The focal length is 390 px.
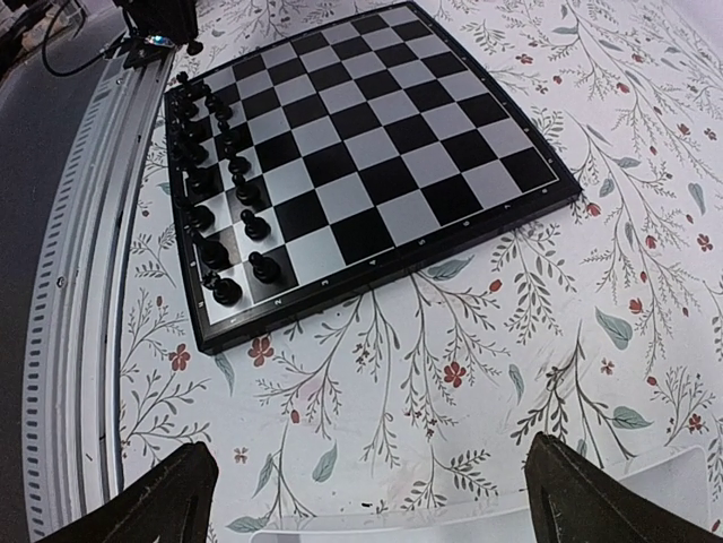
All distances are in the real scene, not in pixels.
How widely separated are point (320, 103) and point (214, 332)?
0.638 ft

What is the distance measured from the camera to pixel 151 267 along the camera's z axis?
274 mm

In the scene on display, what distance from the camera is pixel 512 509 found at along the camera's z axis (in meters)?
0.18

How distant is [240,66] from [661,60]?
1.532 feet

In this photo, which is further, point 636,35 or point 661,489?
point 636,35

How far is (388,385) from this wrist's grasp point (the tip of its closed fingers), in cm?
13.0

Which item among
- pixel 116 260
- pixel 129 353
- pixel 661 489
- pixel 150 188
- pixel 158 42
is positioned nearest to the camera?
pixel 661 489

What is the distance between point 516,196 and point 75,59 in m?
0.70

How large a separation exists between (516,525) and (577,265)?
0.17 metres

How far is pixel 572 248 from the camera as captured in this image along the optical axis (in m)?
0.24

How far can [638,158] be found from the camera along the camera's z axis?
0.26 m

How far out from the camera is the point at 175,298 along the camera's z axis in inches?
10.30

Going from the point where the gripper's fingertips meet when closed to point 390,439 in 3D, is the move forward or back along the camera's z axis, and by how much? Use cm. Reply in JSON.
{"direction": "forward", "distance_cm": 11.6}

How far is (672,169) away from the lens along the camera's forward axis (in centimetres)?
25.2

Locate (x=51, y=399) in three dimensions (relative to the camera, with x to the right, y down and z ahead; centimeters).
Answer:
(-26.5, 11.2, 24.0)

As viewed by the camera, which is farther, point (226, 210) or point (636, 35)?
point (636, 35)

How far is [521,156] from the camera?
9.91 inches

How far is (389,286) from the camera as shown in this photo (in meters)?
0.24

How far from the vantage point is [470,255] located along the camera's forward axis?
24.7 centimetres

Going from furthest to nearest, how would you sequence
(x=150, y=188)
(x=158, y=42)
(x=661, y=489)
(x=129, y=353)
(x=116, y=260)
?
1. (x=158, y=42)
2. (x=150, y=188)
3. (x=116, y=260)
4. (x=129, y=353)
5. (x=661, y=489)

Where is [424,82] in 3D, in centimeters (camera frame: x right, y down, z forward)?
(5.0, -15.4, 29.0)

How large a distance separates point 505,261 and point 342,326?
114mm

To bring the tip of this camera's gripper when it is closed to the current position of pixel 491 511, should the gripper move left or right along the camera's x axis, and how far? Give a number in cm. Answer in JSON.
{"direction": "right", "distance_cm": 7.3}

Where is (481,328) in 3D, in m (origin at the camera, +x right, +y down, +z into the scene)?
(0.073, 0.037, 0.228)

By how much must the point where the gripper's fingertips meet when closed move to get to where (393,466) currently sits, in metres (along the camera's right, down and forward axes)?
(0.016, 0.062, 0.110)

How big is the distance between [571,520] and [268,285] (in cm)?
20.7

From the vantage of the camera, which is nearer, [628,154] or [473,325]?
[473,325]
